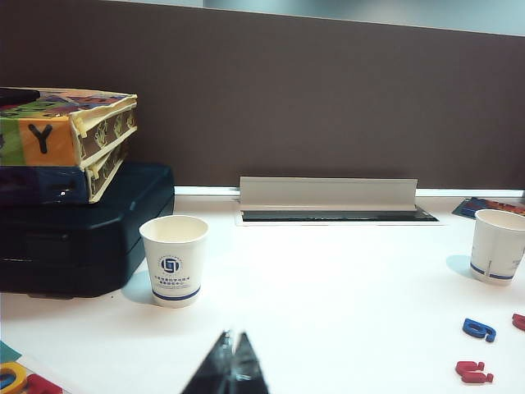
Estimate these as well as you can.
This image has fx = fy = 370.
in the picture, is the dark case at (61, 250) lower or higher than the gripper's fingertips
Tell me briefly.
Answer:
The dark case at (61, 250) is higher in the picture.
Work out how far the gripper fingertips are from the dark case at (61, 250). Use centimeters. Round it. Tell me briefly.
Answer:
Distance is 37 centimetres.
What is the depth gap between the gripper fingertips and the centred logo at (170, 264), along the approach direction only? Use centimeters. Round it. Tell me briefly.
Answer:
24 centimetres ahead.
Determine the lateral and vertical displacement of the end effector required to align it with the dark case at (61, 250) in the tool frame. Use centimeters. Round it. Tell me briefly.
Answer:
You'd move 22 centimetres left and 16 centimetres down.
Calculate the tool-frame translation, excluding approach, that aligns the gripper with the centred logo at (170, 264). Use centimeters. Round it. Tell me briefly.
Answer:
It's 10 centimetres left and 17 centimetres down.
